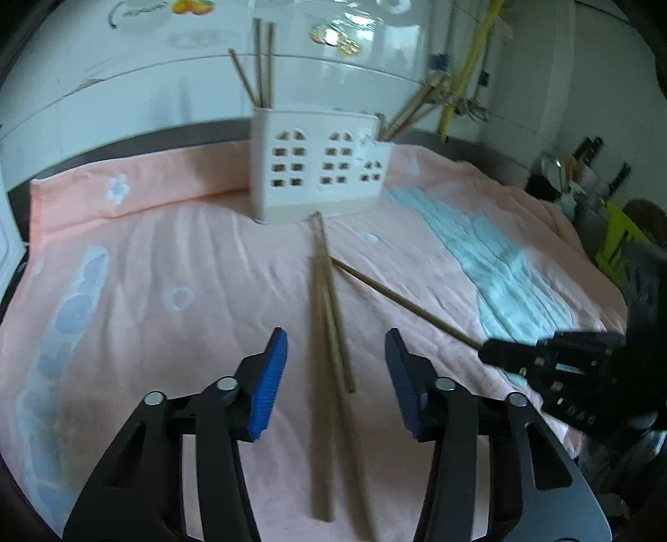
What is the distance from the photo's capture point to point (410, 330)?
0.700 ft

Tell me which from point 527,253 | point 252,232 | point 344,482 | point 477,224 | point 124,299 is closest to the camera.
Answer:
point 344,482

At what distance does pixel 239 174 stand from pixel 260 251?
16.1cm

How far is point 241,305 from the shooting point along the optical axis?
20.8cm

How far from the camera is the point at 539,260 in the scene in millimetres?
351

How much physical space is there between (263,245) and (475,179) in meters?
0.544

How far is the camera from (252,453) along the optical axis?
0.393ft

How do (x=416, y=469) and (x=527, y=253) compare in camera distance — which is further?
(x=527, y=253)

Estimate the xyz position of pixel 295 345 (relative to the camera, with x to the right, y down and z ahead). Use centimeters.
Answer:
(-3.1, 5.7, 18.7)

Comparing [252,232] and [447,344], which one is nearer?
[447,344]

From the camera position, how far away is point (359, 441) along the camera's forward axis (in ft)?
0.448

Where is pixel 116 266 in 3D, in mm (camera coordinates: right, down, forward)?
(-249, -4, 212)

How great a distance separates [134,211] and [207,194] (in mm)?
124

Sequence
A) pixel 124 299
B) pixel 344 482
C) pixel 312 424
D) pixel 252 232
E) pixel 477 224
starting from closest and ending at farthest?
pixel 344 482
pixel 312 424
pixel 124 299
pixel 252 232
pixel 477 224

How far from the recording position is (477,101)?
1.493ft

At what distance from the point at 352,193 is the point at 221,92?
0.858 feet

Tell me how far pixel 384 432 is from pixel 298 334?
99 millimetres

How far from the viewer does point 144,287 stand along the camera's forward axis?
0.655ft

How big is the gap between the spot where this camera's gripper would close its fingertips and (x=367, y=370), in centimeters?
6.7

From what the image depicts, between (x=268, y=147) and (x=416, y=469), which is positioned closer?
(x=416, y=469)

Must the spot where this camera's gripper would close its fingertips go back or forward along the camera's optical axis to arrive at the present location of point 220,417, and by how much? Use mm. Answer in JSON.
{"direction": "back", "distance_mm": 71}

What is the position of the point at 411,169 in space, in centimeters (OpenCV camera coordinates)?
(16.5, -21.9, 51.4)

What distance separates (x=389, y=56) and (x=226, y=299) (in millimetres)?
496

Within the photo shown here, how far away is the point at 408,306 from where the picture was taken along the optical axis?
9.17 inches

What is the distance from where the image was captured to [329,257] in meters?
0.271

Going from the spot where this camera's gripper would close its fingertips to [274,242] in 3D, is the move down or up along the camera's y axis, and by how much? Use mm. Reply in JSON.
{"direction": "up", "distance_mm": 65}

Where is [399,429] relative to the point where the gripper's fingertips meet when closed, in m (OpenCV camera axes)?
(0.043, 0.072, 0.015)
